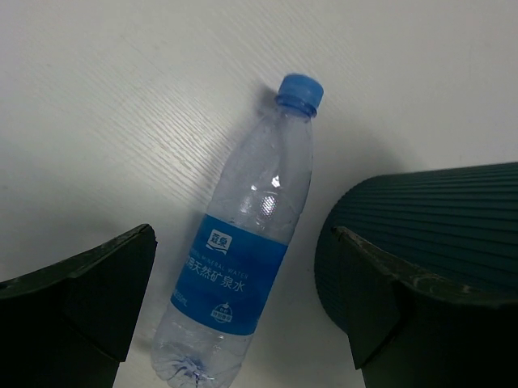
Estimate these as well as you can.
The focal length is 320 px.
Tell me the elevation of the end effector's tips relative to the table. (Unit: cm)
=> 10.6 centimeters
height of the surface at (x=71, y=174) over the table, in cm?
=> 0.0 centimeters
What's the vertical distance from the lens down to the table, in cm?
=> 24.6 centimeters
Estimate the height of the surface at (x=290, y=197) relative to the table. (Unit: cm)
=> 5.3 centimeters
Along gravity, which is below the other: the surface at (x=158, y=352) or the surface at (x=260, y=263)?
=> the surface at (x=158, y=352)
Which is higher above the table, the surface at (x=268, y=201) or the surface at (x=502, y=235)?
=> the surface at (x=502, y=235)
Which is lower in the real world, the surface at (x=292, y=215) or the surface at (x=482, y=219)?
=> the surface at (x=292, y=215)
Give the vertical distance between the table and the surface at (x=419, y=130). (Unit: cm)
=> 0.0 centimeters
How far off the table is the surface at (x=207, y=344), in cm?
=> 5.7 centimeters
